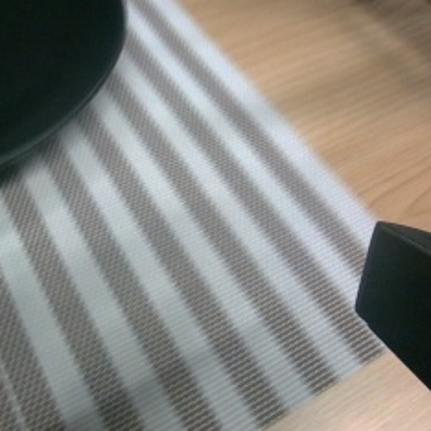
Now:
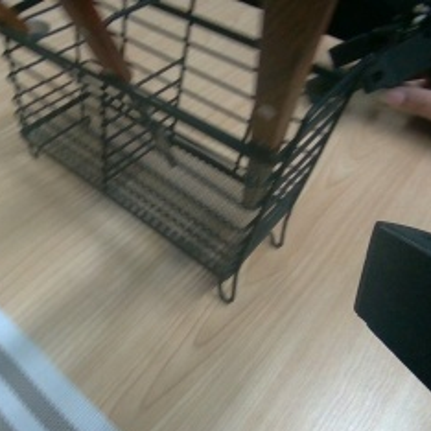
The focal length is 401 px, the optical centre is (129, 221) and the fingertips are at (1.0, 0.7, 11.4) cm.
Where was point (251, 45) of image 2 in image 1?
out of view
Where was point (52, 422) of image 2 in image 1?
[300, 191]
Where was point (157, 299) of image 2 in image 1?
out of view
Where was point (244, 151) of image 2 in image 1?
out of view
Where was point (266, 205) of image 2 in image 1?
out of view
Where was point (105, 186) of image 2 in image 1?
out of view
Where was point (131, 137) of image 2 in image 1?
out of view
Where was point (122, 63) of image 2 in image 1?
out of view
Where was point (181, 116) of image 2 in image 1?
out of view
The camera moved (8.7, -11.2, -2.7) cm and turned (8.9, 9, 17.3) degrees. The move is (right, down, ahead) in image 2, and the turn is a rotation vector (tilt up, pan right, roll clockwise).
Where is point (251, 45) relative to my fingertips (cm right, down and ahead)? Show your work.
In image 1: out of view, so can't triangulate
Depth ≈ 23.0 cm
Right of the camera = (x − centre x) × depth / focal length = (251 − 129) × 23.0 / 401 = 7.0 cm
Down from the camera = (y − centre y) × depth / focal length = (45 − 221) × 23.0 / 401 = -10.1 cm
Offset = (right, down, depth) − fingertips = (7.0, -10.1, 23.0) − (1.0, 0.7, 11.4) = (6.0, -10.8, 11.6) cm
Would the fingertips close on that exact spot? no
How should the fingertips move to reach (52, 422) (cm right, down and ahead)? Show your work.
In image 1: (300, 191)
Lens distortion: small
With the camera's turn undone = (300, 191) rotated by (-8.9, -9, -17.3) degrees = (223, 215)
Disparity in y = 215 − 422 = -207 px
Pixels from centre = 215 − 221 = -6 px
Depth = (focal length × move down − pixels from centre × move ahead) / disparity = (401 × (-11.2) − (-6) × (-2.7)) / (-207) = (-4491.2 − 16.2) / (-207) = -4507.4 / (-207) = 21.8 cm
Right of the camera = (x − centre x) × depth / focal length = (52 − 129) × 21.8 / 401 = -4.2 cm
Down from the camera = (y − centre y) × depth / focal length = (422 − 221) × 21.8 / 401 = 10.9 cm
Offset = (right, down, depth) − fingertips = (-4.2, 10.9, 21.8) − (1.0, 0.7, 11.4) = (-5.2, 10.2, 10.4) cm
Would the fingertips close on that exact spot? no
